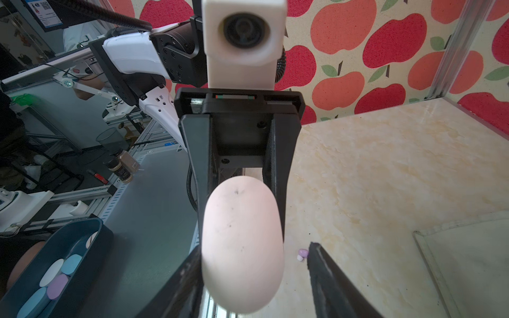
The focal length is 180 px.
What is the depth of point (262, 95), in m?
0.134
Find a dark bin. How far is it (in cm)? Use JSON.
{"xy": [91, 229], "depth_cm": 53.1}
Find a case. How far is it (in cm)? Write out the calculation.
Location: (242, 248)
Endpoints: (201, 247), (283, 242)
Apparent span = sqrt((283 - 201)^2 + (247 - 242)^2) = 82 px
True span: about 3.8 cm
Depth = focal length * true span / apparent span = 180 * 3.8 / 82 = 8.3 cm
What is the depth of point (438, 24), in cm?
54.2
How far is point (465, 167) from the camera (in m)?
0.434
